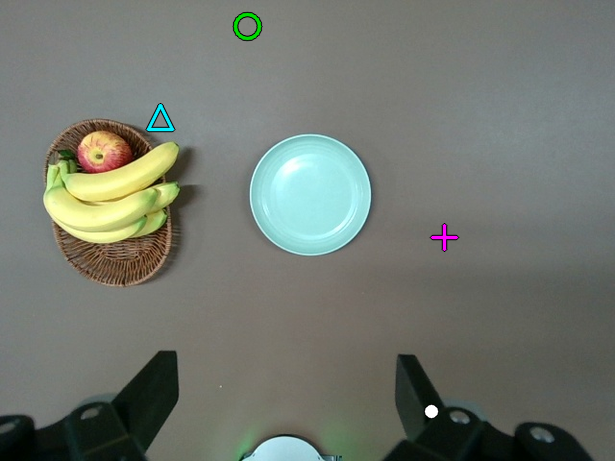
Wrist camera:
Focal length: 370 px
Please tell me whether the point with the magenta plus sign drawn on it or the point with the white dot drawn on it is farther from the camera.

the point with the magenta plus sign drawn on it

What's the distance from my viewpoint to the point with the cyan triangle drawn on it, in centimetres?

Roughly 62.0 cm.

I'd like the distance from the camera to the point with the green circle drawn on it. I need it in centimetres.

Maybe 59.0 cm.

